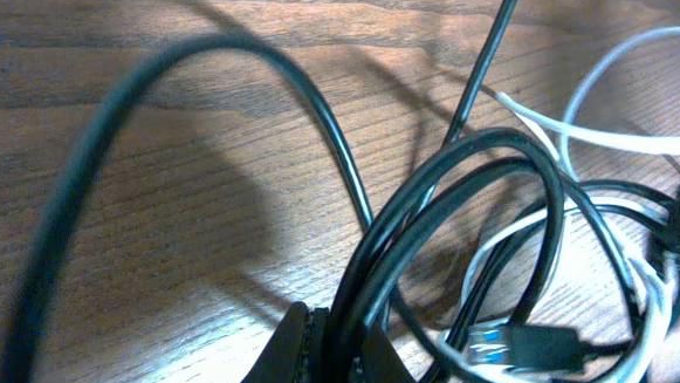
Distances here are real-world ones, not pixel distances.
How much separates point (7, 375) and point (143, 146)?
6.4 cm

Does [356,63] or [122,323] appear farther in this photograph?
[356,63]

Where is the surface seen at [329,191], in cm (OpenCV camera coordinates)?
(-0.4, 0.0, 13.1)

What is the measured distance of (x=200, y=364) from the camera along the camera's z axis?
110 mm

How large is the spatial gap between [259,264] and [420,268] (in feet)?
0.215

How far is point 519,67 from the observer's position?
18.0cm

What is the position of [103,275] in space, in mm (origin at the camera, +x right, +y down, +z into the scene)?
(-63, 22, 99)

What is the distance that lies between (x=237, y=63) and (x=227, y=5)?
1.8 cm

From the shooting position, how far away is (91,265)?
0.098 m

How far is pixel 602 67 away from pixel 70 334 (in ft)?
0.880

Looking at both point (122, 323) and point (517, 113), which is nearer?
point (122, 323)

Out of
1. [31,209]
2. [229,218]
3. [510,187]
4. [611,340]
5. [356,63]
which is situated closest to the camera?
[31,209]

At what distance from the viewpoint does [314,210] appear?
128mm

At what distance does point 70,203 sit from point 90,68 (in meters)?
0.036

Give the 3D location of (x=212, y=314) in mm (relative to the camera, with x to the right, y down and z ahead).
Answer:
(-38, 37, 112)

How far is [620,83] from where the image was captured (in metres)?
0.223

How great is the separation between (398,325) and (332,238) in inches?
1.69

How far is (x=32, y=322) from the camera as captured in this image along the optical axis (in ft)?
0.300

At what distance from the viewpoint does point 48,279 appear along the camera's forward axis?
0.093 metres

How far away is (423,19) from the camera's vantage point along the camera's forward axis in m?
0.153

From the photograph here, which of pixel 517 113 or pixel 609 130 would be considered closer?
pixel 517 113

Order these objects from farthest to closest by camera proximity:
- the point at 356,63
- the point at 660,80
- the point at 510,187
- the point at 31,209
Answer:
the point at 660,80
the point at 510,187
the point at 356,63
the point at 31,209

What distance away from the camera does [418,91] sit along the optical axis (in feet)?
0.495
